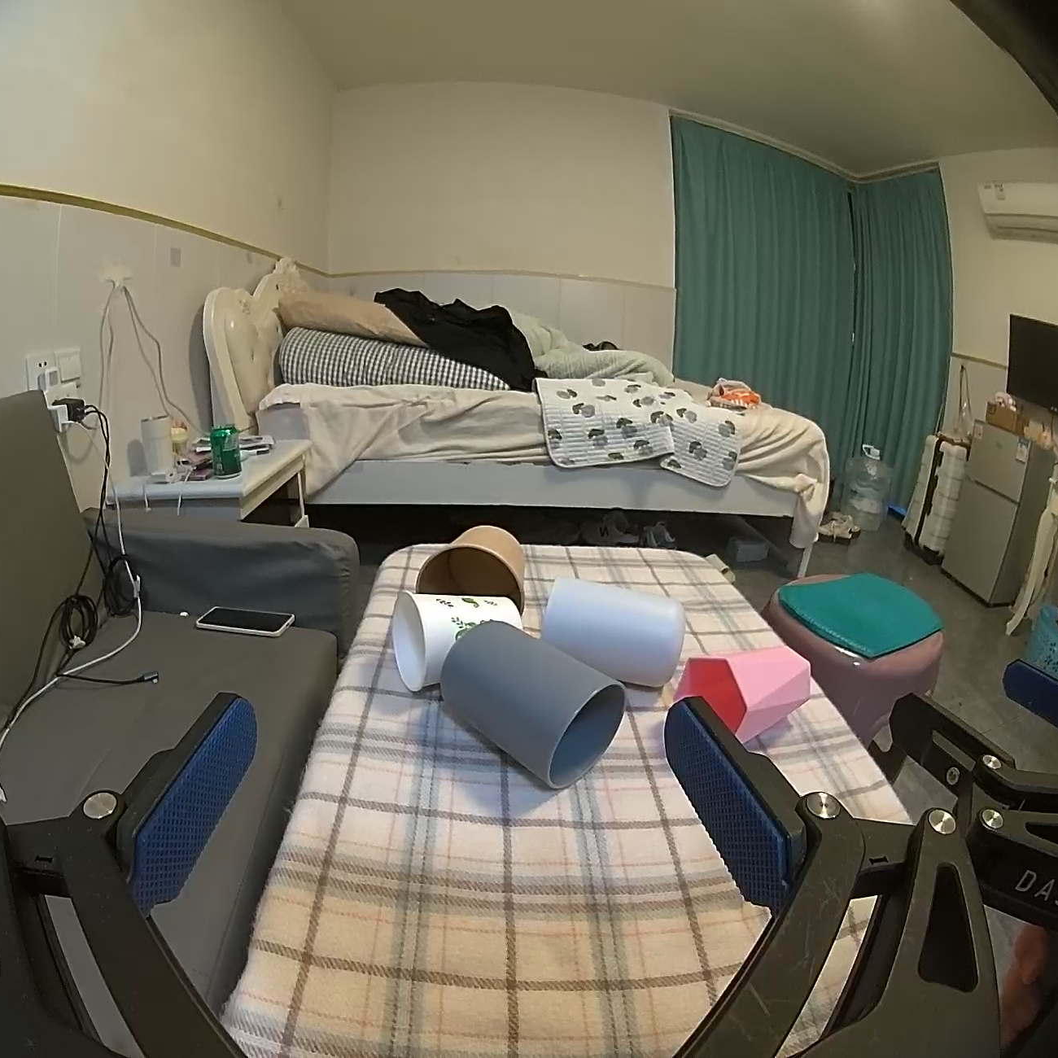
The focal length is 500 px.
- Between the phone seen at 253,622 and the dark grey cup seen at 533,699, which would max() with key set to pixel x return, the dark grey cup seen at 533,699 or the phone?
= the dark grey cup
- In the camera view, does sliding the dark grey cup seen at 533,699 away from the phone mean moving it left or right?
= right
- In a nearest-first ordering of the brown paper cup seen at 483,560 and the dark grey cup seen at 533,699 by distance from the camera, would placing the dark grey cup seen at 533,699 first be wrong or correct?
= correct
